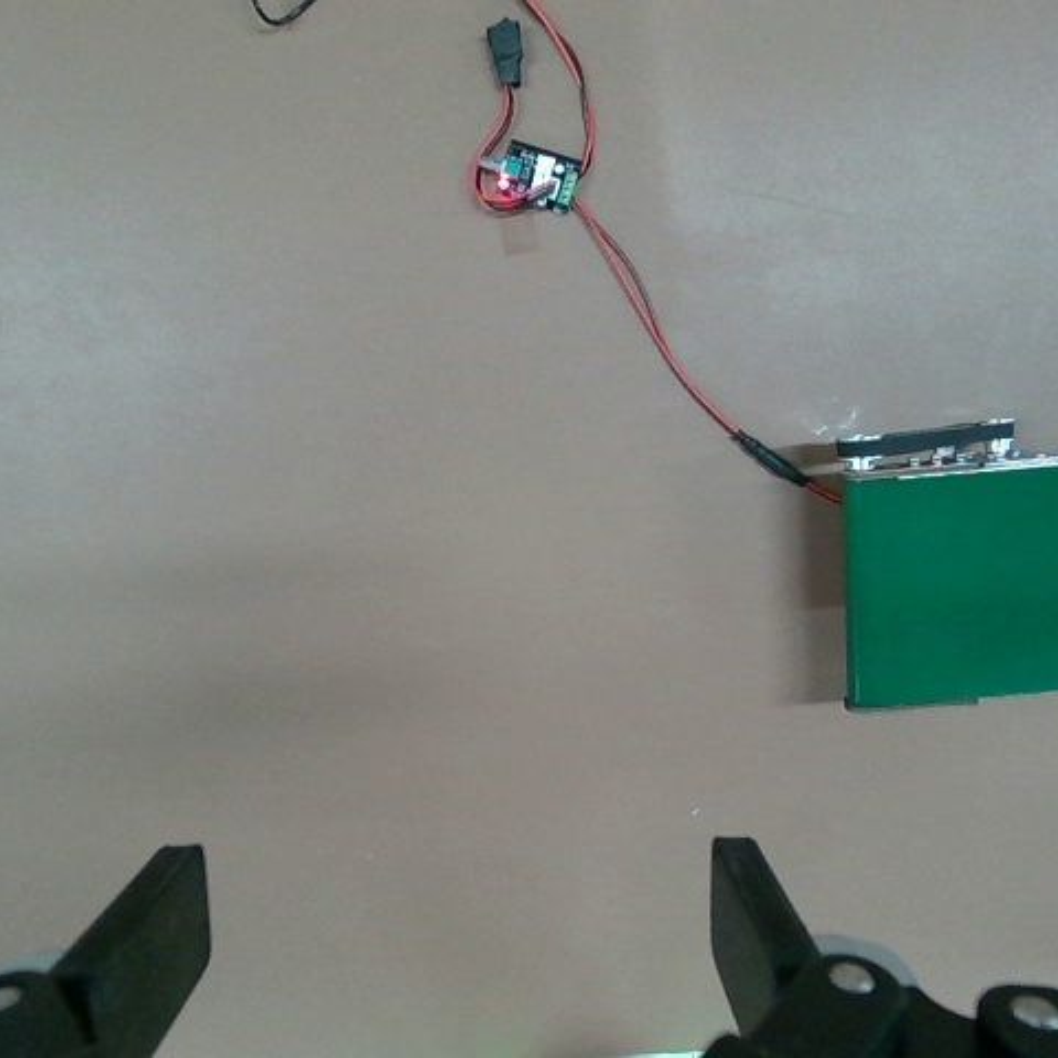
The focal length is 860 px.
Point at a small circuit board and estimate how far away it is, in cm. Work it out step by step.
Location: (534, 170)
Endpoints: (501, 166), (573, 188)
Apparent span = sqrt((573 - 501)^2 + (188 - 166)^2) = 75 px
Physical span ≈ 4.9 cm
Distance from the camera = focal length * physical span / apparent span = 860 * 4.9 / 75 = 56.2 cm
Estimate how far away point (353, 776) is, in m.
0.641
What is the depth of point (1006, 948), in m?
0.656
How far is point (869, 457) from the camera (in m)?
0.525
